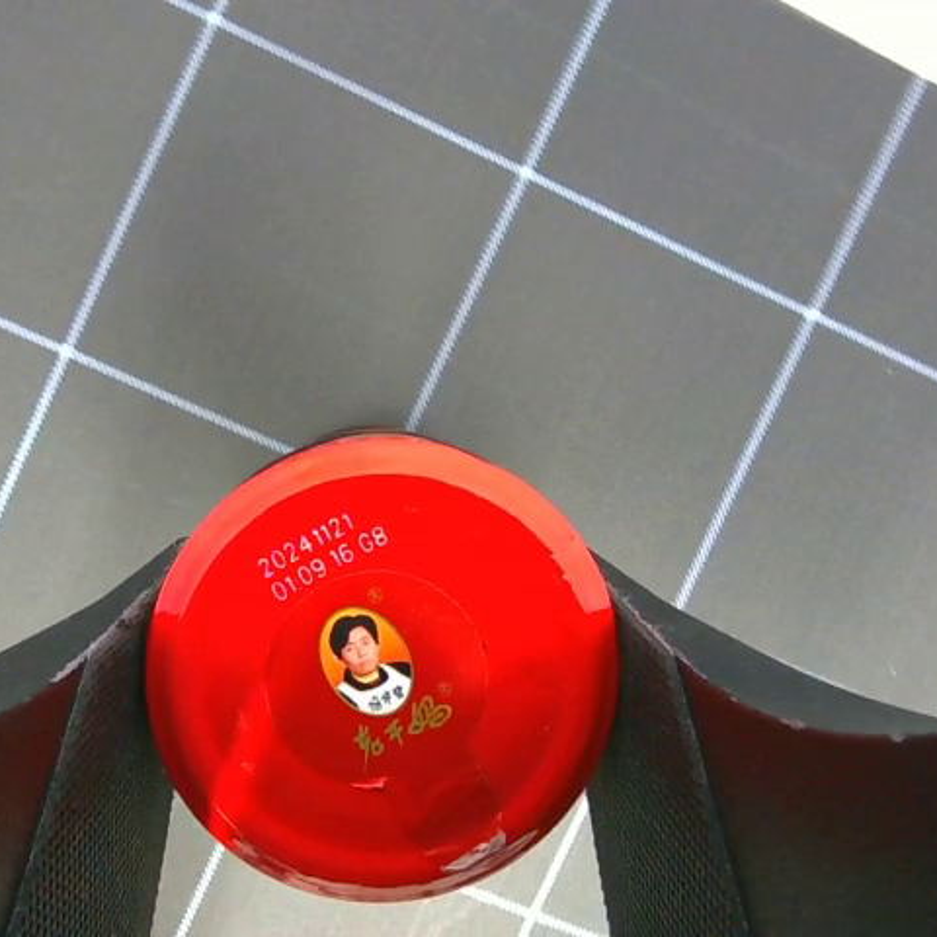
Please work out how wide the red cap at x=385, y=643 is. No need to be exact.
Answer:
6 cm
Say the depth of the red cap at x=385, y=643. No need to be exact.
Answer:
10 cm
